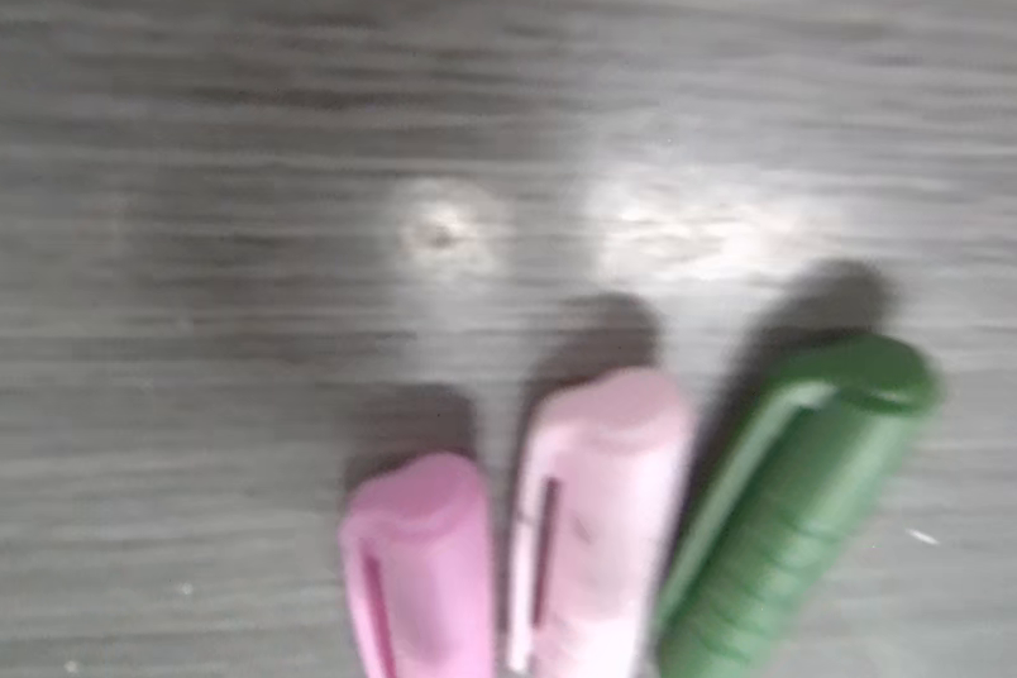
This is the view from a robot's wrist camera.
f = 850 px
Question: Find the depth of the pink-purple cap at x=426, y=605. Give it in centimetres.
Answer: ~9.8 cm

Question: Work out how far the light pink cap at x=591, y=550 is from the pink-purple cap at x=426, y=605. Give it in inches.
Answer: ~0.8 in

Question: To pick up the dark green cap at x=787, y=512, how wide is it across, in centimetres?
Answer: ~1.9 cm

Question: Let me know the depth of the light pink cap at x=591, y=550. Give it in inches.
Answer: ~3.7 in

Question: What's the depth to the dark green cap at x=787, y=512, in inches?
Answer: ~3.9 in

